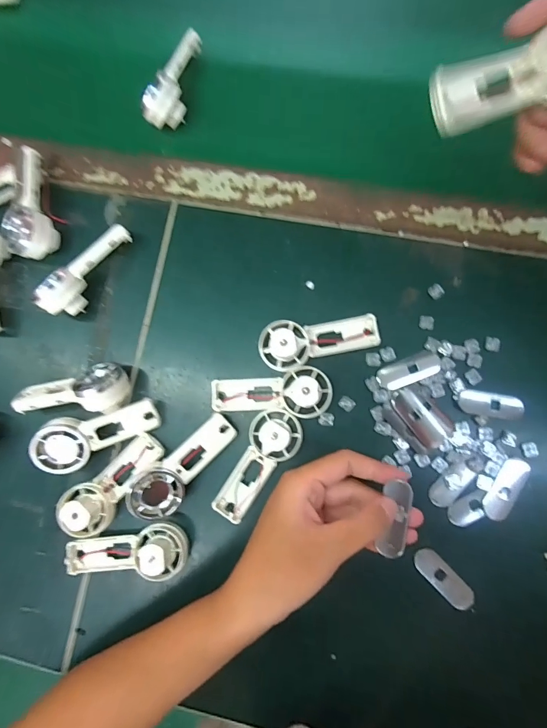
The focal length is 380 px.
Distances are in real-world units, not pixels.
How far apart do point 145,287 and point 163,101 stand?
161 millimetres

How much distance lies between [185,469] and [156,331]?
120 millimetres

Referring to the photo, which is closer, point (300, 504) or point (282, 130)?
point (300, 504)

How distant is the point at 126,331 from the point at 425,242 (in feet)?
0.862

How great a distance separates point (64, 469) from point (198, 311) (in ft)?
0.538

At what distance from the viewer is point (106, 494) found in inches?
11.72

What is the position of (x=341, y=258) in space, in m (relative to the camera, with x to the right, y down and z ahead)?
(0.057, -0.089, 0.316)

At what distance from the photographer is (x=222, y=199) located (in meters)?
0.331

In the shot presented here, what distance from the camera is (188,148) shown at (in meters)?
0.480

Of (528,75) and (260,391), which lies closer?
(528,75)

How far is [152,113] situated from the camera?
0.327 metres

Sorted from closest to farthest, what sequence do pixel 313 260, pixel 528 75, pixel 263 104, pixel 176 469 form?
pixel 528 75 → pixel 176 469 → pixel 313 260 → pixel 263 104

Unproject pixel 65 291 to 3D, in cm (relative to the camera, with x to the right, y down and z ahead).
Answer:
(-16.5, -5.8, 29.8)

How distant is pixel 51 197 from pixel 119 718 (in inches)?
15.97

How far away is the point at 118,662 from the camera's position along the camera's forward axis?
25.3 centimetres

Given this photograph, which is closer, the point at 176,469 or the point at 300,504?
the point at 300,504

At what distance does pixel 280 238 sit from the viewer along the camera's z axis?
32.1 cm

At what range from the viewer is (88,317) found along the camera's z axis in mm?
325

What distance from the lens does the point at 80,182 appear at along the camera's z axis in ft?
1.122

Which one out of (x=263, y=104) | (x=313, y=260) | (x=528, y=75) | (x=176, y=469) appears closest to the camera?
(x=528, y=75)

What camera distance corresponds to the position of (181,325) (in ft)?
1.060

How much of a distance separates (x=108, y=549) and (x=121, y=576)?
1.00 inches

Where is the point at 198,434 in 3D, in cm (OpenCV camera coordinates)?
(-5.8, 5.4, 28.9)
